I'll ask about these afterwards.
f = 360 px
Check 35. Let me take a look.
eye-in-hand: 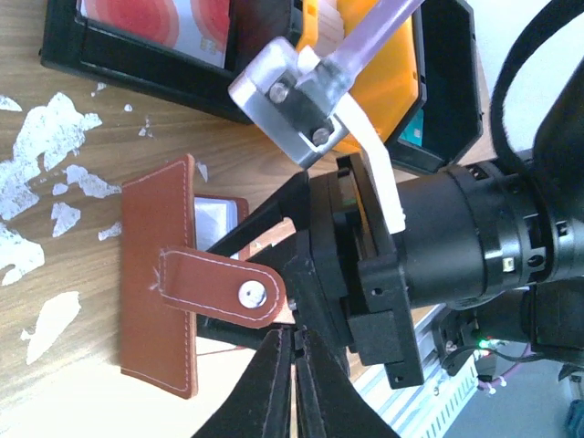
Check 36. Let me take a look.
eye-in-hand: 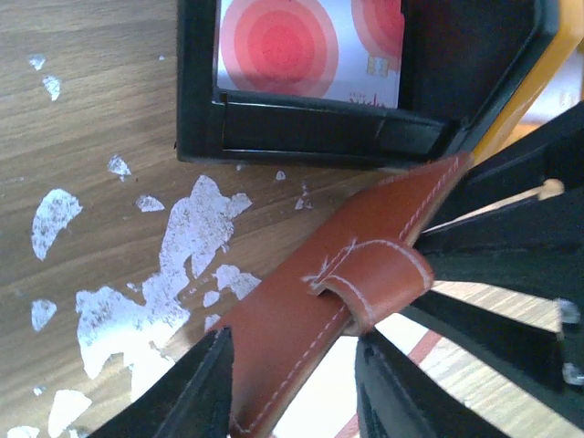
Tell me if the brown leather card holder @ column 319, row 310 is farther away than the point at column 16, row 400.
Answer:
no
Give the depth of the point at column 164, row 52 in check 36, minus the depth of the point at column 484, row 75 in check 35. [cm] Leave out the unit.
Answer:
-44.6
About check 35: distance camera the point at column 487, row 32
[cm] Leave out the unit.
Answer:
60.2
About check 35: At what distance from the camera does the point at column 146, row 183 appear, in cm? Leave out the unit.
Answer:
18.3
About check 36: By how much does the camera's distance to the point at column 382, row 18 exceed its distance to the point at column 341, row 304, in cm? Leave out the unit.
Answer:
7.9
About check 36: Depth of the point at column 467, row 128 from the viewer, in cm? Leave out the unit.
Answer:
14.1
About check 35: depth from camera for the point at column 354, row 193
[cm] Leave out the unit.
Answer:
15.1
